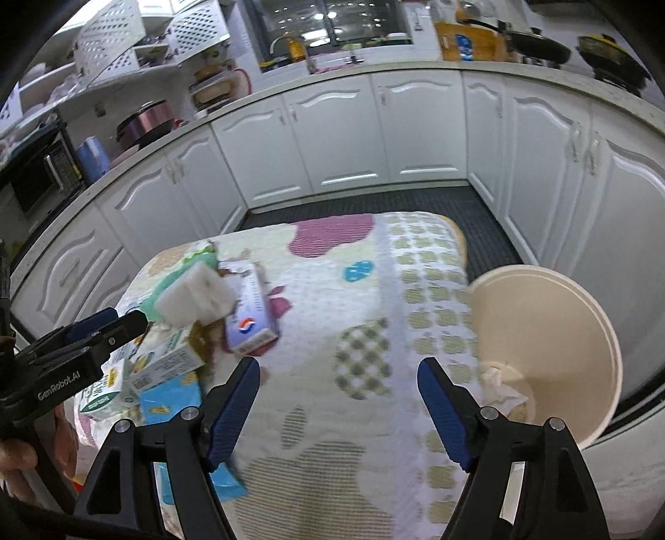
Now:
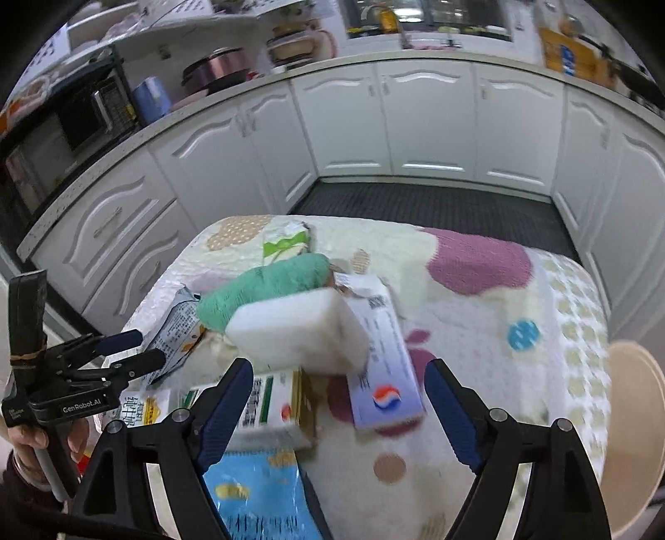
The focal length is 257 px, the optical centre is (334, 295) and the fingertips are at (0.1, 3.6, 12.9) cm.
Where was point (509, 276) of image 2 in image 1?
[351, 235]
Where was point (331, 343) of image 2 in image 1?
[204, 293]
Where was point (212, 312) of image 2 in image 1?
[148, 307]
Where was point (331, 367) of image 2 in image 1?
[213, 314]
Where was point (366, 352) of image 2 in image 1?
[234, 301]
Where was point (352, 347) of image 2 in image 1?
[218, 294]
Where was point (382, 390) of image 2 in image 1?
[244, 321]
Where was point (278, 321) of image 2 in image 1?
[176, 287]
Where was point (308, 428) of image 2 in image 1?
[203, 355]
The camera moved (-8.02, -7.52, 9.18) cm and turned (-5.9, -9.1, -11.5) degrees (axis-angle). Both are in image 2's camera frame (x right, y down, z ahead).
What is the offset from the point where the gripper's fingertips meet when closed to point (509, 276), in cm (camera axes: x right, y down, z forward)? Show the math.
Same point in image 1: (351, 235)
Lens distortion: too large to triangulate
Estimated depth ≈ 20.2 cm
Right of the camera ≈ 16.7 cm
Down from the camera ≈ -1.8 cm
From the fingertips = (right, down, depth) - fingertips = (16.7, -1.8, 20.2) - (0.1, 3.6, 12.9) = (16.6, -5.4, 7.3) cm
Between the fingers? no
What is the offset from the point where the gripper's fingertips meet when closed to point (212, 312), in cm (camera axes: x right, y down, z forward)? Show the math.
Same point in image 1: (148, 307)
Lens distortion: too large to triangulate
Estimated depth ≈ 22.1 cm
Right of the camera ≈ -11.4 cm
Down from the camera ≈ 1.6 cm
From the fingertips = (right, down, depth) - fingertips = (-11.4, 1.6, 22.1) - (0.1, 3.6, 12.9) = (-11.5, -2.0, 9.2) cm
Between the fingers? no
